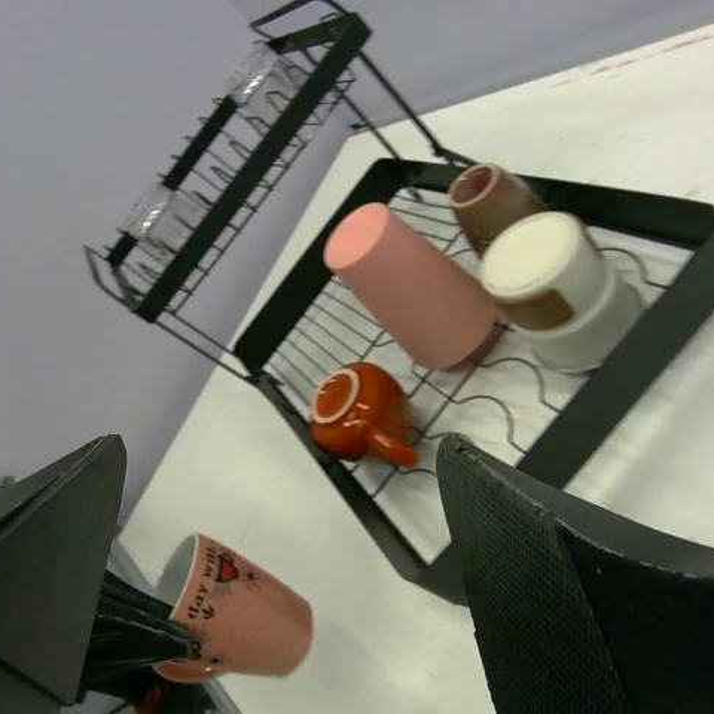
Q: The orange-red mug located at (x=362, y=408) stays where it is. Does the pink mug located at (x=249, y=624) need to be moved left or right to reach it?
A: right
Q: Imagine someone sliding the salmon-pink tumbler over to the pink mug located at (x=249, y=624). Right or left, in the image?
A: left
Q: relative to the pink mug located at (x=249, y=624), is the orange-red mug located at (x=362, y=408) down or up in the photo
A: up
Q: In the image, should the pink mug located at (x=249, y=624) move up or down to reach the salmon-pink tumbler?
A: up
